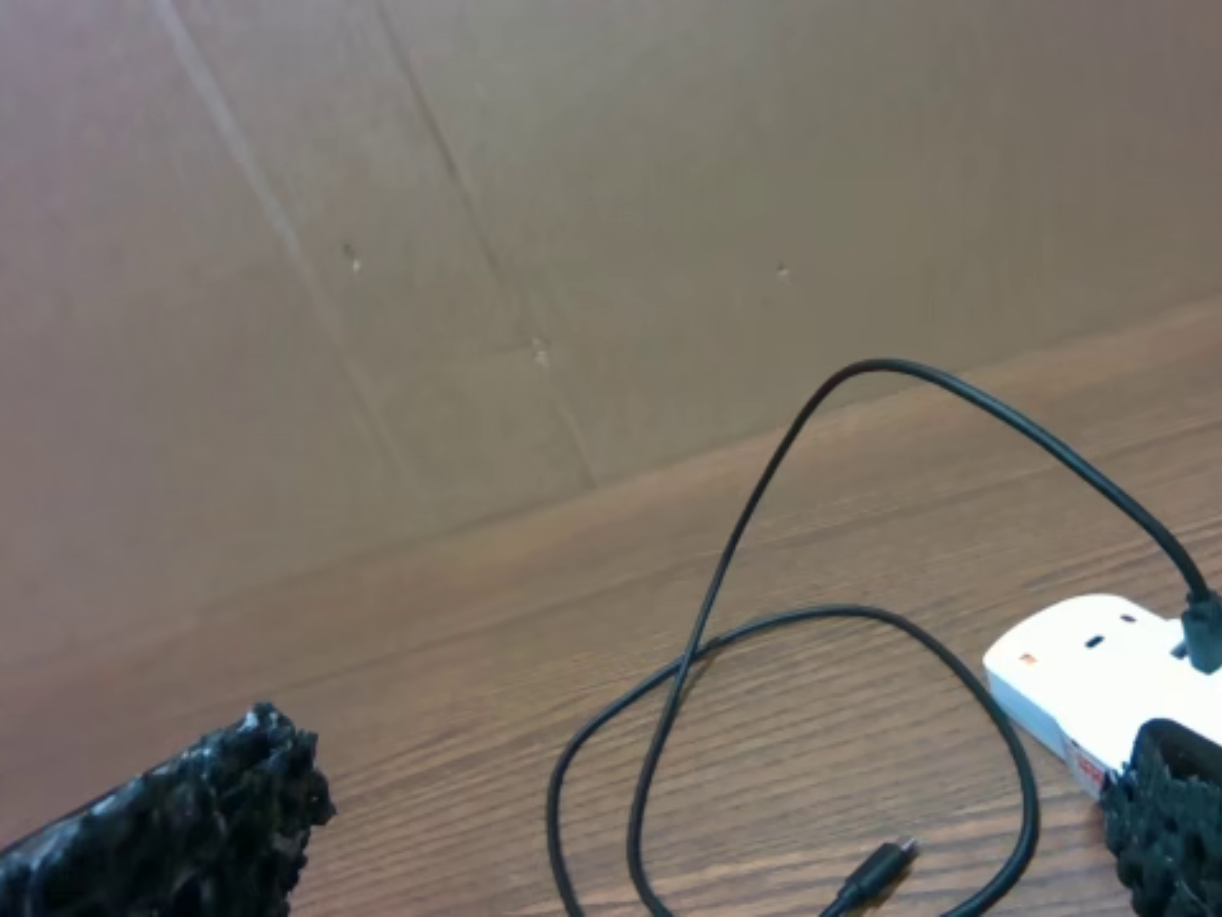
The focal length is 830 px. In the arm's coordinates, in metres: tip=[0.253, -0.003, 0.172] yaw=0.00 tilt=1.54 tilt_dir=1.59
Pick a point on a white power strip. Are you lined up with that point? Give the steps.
White power strip: at (1088, 671)
Going straight down, the gripper lands: below the picture
Offset right in the picture ≈ 0.077 m
Offset up in the picture ≈ 0.155 m
Picture right, in the arm's axes = (cos(yaw), sin(yaw)) = (cos(0.00), sin(0.00)) = (1.000, 0.000)
Picture up, in the arm's axes = (-sin(yaw), cos(yaw)) = (0.000, 1.000)
Move = offset right * picture right + offset up * picture up = 0.077 * (1.000, 0.000) + 0.155 * (0.000, 1.000) = (0.077, 0.155) m
Target = tip + move = (0.253, -0.003) + (0.077, 0.155) = (0.330, 0.152) m
Length of the move = sqrt(0.077^2 + 0.155^2) = 0.173 m
Lined up (within 0.02 m)? 0.173 >= 0.02, so no
